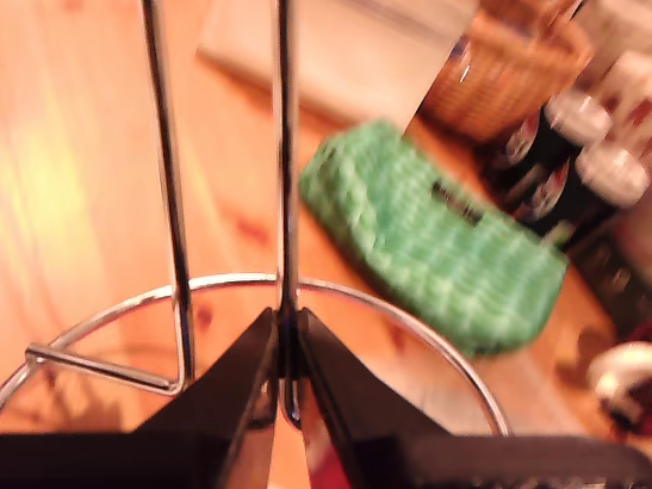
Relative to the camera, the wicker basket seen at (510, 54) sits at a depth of 51.2 cm.
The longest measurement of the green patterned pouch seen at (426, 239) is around 21.3 cm.
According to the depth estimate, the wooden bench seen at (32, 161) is 38.2 cm from the camera.
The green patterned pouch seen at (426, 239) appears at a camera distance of 43.9 cm.
